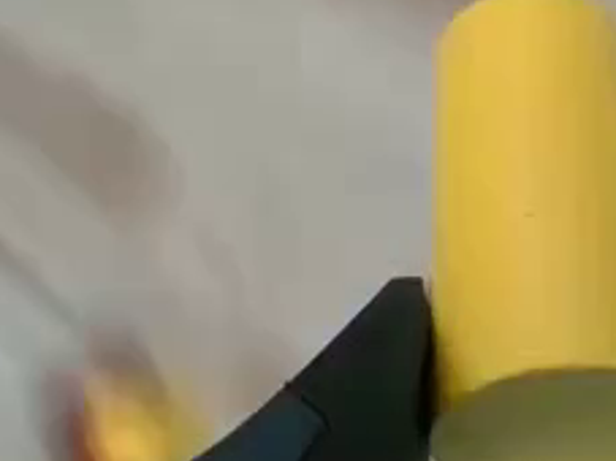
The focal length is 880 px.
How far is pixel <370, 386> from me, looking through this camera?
7.7 centimetres
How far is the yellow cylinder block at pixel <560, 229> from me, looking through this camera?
9.7 centimetres
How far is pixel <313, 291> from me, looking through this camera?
36.0 centimetres
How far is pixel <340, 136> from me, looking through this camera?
35.5 centimetres
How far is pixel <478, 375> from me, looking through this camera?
9.2 centimetres
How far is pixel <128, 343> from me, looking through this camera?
41.5 centimetres
